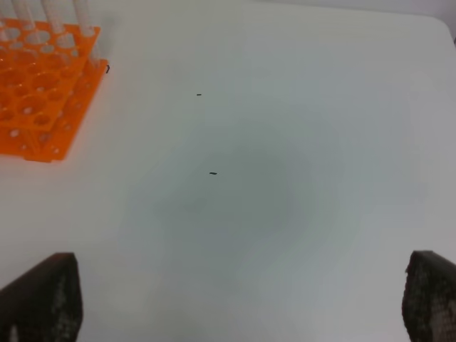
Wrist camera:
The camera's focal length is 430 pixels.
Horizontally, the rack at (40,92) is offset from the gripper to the left.
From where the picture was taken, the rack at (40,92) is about 45.7 centimetres away.
